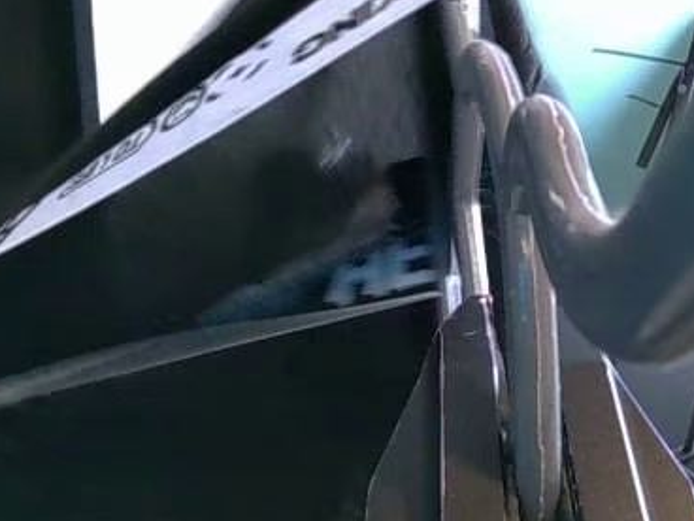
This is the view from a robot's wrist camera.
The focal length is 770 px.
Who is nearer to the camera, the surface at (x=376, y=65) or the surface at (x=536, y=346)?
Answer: the surface at (x=536, y=346)
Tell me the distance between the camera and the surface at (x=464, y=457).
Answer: 7 cm
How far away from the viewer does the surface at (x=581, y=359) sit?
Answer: 8 cm
